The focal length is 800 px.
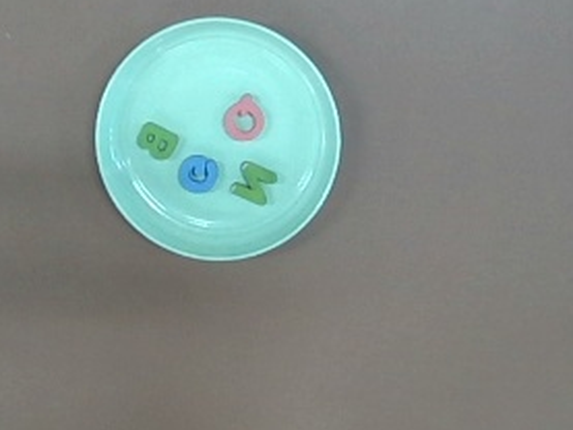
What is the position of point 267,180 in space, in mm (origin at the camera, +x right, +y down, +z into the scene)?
(-16, -29, 670)

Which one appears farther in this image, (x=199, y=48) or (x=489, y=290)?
(x=489, y=290)

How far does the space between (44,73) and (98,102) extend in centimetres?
5.0

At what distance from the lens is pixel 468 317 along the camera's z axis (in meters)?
0.705

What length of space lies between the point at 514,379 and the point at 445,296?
0.099 meters

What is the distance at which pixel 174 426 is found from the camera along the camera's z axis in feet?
2.381

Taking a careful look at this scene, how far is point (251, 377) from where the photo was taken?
71.6 centimetres

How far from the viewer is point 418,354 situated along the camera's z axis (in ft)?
2.338

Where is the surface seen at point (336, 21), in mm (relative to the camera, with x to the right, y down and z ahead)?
(40, -158, 647)

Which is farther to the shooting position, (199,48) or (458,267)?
(458,267)

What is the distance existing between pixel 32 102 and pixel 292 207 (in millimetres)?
235

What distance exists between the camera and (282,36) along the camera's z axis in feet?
2.135

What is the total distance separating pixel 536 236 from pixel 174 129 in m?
0.319

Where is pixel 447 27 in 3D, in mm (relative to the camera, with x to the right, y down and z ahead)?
(130, -152, 649)

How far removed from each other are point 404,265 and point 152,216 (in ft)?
0.718

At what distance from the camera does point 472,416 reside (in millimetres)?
726

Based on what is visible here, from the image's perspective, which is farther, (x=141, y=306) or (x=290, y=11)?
(x=141, y=306)

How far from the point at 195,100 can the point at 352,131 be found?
0.436 feet

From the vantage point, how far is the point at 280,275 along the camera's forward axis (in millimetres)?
695

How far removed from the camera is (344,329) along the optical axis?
70.6 cm

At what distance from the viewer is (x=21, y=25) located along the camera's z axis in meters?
0.644
